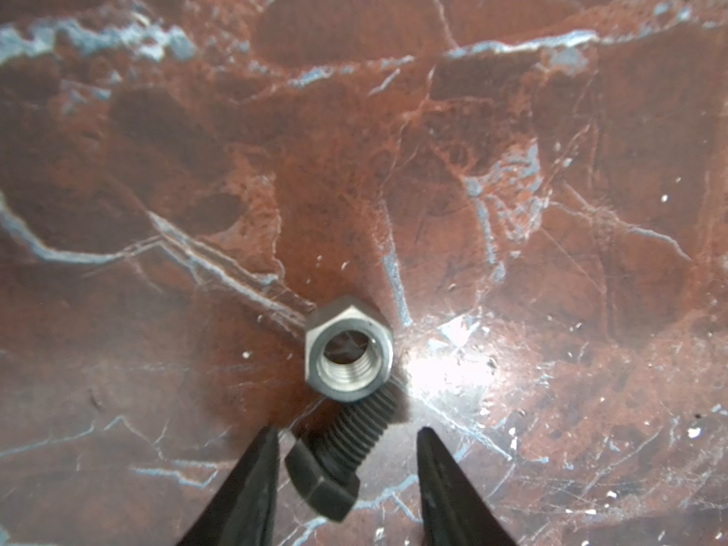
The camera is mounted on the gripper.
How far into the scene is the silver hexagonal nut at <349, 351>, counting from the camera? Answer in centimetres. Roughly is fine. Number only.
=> 9
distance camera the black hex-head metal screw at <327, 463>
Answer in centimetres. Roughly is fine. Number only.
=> 8
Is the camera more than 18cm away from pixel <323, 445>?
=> No.
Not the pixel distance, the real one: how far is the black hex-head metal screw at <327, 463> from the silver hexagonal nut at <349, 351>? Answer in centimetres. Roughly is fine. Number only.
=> 3
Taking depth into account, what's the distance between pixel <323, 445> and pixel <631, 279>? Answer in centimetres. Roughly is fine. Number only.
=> 11
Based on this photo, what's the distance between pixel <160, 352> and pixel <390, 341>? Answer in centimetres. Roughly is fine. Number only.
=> 6
